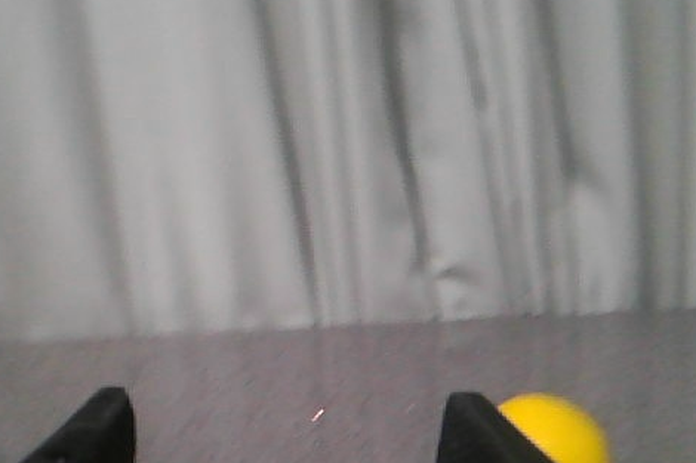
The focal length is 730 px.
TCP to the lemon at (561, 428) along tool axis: 22.3 cm
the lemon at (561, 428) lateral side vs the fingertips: right
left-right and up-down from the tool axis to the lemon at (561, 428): right by 14.4 cm, then down by 15.8 cm
